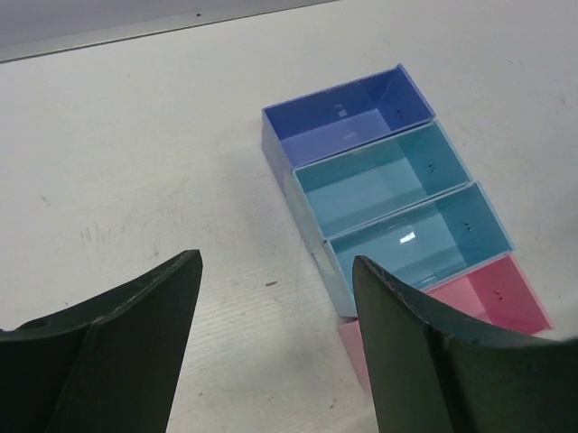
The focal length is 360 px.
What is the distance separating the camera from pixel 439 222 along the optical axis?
40.8 cm

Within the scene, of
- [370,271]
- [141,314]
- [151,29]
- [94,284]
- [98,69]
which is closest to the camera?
[141,314]

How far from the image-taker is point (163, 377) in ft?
0.355

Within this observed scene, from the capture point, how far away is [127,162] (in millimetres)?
398

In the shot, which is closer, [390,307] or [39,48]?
[390,307]

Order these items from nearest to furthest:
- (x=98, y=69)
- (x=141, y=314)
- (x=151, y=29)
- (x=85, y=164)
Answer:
1. (x=141, y=314)
2. (x=85, y=164)
3. (x=98, y=69)
4. (x=151, y=29)

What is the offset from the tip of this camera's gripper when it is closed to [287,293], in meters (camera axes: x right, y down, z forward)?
(0.006, 0.059, 0.221)

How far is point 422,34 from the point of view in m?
0.505

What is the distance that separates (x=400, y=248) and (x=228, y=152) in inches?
8.87

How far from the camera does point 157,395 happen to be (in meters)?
0.105

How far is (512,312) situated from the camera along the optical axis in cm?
34.5

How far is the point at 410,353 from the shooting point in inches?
3.06

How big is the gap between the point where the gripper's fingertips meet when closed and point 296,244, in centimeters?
23.9

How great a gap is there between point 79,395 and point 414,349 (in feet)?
0.221

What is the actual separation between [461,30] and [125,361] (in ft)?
2.001

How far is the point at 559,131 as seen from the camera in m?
0.476

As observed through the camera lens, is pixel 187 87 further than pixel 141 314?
Yes

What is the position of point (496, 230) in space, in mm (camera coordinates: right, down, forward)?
(202, 10, 341)

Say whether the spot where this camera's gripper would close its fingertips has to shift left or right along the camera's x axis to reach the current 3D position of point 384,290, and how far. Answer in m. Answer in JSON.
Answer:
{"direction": "right", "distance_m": 0.032}

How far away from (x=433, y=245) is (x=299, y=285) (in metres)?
0.160

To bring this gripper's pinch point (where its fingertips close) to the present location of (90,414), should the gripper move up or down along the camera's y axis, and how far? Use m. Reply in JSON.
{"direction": "down", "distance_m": 0.023}

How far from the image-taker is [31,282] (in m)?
0.347

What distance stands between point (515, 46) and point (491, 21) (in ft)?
0.175

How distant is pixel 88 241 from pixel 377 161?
32.6 cm

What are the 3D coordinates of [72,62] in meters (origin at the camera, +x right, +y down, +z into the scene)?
(-0.264, -0.195, 0.432)

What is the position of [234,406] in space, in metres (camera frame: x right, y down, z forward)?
(-0.050, 0.175, 0.333)

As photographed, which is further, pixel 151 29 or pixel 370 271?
pixel 151 29
